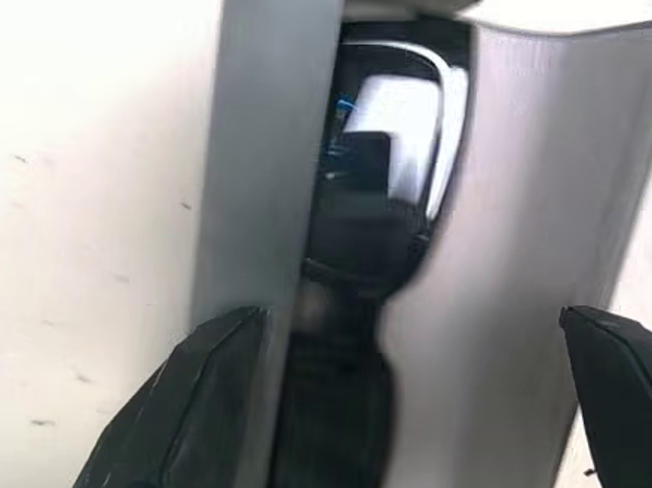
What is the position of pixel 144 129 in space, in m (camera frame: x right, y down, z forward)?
(-0.041, -0.026, 0.136)

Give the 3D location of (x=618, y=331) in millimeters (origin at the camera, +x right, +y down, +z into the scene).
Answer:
(52, 15, 100)

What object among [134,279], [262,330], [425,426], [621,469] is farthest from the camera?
[425,426]

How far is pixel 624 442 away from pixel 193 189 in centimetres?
10.5

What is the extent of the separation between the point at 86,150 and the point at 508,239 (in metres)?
0.11

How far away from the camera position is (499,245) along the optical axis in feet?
0.56

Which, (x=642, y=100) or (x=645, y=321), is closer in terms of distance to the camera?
(x=642, y=100)

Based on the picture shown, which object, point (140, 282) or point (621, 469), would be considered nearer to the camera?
point (621, 469)

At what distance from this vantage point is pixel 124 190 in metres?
0.14

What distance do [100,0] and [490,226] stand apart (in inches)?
4.43

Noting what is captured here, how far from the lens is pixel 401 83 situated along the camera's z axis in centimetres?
12.8

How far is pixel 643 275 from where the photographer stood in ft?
0.63

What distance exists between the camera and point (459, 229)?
0.16 meters

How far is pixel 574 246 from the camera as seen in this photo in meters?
0.14

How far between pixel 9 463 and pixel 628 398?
0.14m

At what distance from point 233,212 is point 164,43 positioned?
0.04m

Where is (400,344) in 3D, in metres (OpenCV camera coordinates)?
(0.021, 0.029, 0.167)

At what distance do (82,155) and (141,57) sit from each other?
0.03 m

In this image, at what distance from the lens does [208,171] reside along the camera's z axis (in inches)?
4.99

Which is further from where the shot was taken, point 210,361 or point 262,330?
point 262,330

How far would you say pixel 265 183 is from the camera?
123 mm

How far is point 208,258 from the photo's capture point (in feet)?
0.41

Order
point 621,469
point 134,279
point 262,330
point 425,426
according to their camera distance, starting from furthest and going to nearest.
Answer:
point 425,426
point 134,279
point 262,330
point 621,469
